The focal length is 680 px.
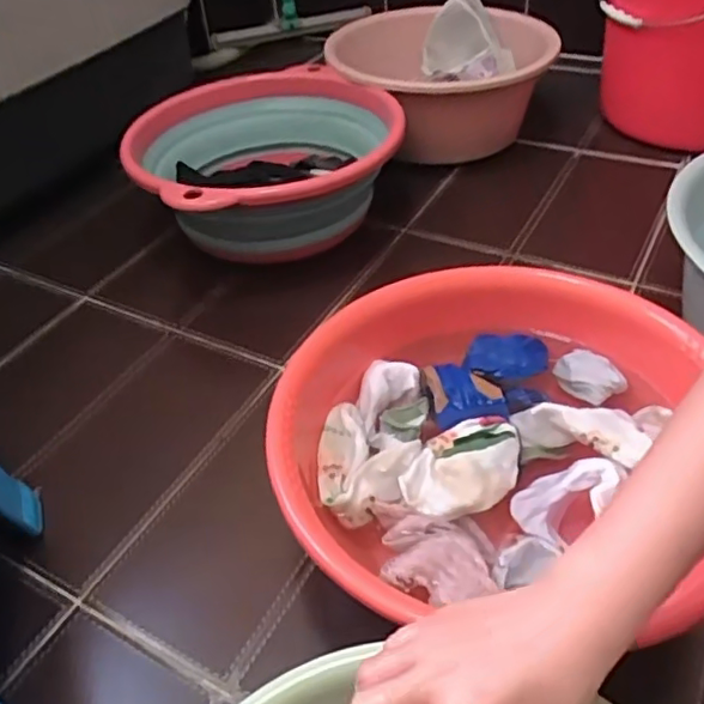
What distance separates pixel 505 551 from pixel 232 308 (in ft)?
1.58

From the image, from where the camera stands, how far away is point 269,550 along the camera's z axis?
1.973 feet

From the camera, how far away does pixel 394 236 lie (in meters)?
0.92

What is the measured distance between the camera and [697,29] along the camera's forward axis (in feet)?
2.81

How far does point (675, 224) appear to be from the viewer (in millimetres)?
667

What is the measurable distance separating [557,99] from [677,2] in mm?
305

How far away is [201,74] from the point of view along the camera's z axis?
1.46m

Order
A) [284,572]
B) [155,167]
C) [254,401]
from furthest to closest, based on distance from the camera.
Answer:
[155,167] > [254,401] > [284,572]

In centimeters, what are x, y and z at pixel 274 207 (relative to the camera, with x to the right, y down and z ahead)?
(-8.7, -16.3, 77.3)

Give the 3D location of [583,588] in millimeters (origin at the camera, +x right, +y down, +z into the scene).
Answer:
(112, 114, 330)

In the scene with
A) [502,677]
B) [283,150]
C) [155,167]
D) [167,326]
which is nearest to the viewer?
[502,677]

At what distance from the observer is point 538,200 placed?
98.8cm

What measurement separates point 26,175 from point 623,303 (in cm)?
80.3

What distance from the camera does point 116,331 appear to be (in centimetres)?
81.2

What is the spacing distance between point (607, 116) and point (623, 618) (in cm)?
88.7

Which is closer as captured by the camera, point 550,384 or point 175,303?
point 550,384

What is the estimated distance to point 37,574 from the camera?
57.3 cm

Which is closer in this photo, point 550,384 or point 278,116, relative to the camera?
point 550,384

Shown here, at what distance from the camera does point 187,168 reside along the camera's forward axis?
973 millimetres

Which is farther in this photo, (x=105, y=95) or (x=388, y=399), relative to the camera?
(x=105, y=95)

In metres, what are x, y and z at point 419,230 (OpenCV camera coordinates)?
(0.091, -0.163, 0.919)

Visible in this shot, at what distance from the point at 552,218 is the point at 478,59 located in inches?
13.11

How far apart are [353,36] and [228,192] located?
482 mm
